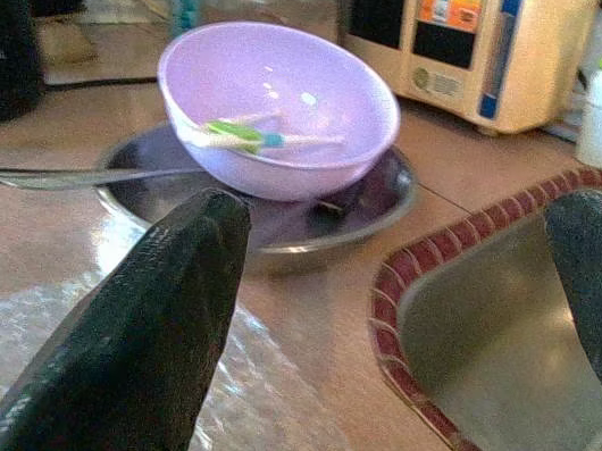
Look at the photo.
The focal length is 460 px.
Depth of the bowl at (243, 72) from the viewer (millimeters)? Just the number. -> 316
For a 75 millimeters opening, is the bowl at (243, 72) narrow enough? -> nope
